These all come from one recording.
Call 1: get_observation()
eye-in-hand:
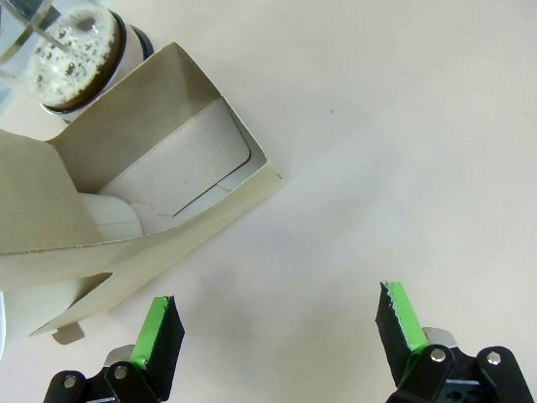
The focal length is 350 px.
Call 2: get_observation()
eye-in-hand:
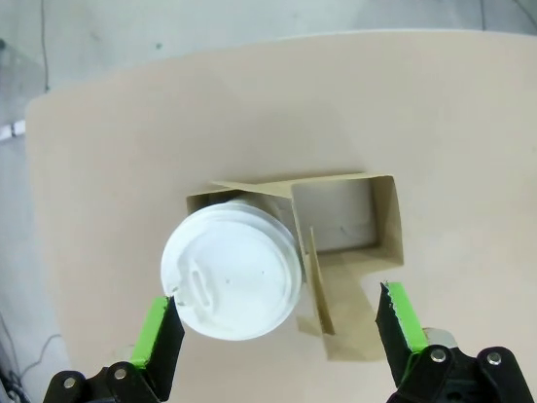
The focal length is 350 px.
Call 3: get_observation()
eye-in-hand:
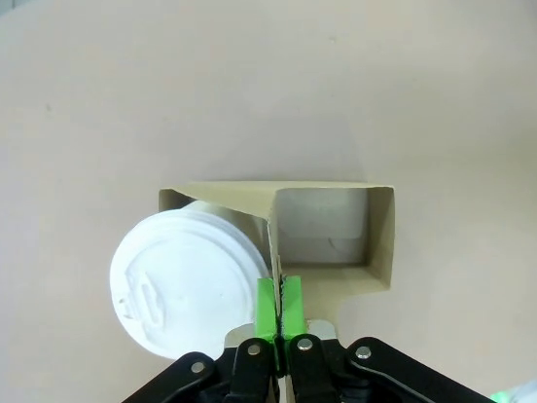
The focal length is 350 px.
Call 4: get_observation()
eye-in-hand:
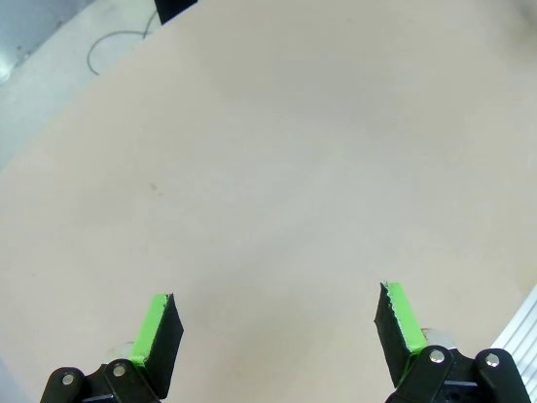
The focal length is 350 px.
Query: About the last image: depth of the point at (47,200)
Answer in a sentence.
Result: The distance between the lens and the point at (47,200) is 383 mm.
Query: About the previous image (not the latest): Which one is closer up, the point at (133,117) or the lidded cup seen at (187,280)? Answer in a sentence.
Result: Weighing the point at (133,117) against the lidded cup seen at (187,280) for camera distance, the nearer is the lidded cup seen at (187,280).
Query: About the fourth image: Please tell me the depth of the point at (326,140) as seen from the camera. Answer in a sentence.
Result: The distance from the camera to the point at (326,140) is 407 mm.
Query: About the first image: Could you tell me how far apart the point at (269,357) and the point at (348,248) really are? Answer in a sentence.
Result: As the crow flies, the point at (269,357) to the point at (348,248) is 97 mm.
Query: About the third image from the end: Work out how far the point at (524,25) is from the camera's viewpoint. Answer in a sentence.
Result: Relative to the camera, the point at (524,25) sits at a depth of 1091 mm.
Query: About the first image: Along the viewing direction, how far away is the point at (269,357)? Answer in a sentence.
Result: The camera is separated from the point at (269,357) by 237 mm.
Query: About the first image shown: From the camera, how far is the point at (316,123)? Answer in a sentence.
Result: Seen from the camera, the point at (316,123) lies at a depth of 247 mm.
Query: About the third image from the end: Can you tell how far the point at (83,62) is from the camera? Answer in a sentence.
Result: From the lens, the point at (83,62) is about 1234 mm away.
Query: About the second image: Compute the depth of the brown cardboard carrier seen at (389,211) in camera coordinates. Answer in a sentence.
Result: The range from the camera to the brown cardboard carrier seen at (389,211) is 355 mm.
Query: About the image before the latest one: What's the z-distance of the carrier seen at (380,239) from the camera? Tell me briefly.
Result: The depth of the carrier seen at (380,239) is 331 mm.
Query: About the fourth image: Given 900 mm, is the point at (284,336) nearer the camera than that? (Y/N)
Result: Y
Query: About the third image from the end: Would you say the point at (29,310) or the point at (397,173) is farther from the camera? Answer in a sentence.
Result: Seen from the camera, of the point at (29,310) and the point at (397,173) the further one is the point at (29,310).
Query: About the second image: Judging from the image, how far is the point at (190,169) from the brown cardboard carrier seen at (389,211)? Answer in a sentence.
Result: The Euclidean distance from the point at (190,169) to the brown cardboard carrier seen at (389,211) measures 222 mm.
